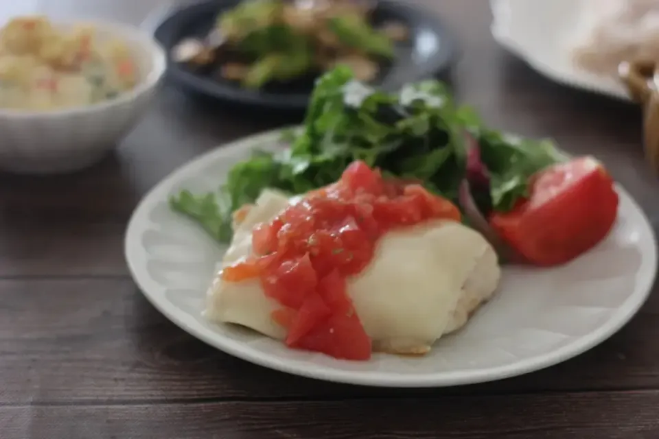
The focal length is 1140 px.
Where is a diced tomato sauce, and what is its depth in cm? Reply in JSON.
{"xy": [331, 254], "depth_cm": 44.2}
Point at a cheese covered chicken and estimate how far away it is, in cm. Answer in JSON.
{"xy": [354, 269], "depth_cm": 44.3}
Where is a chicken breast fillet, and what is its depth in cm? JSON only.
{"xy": [387, 287], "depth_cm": 44.1}
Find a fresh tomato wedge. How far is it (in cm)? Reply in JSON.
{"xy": [561, 212], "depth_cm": 49.0}
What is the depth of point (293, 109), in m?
0.617
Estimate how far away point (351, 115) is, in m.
0.529
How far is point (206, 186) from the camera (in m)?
0.542
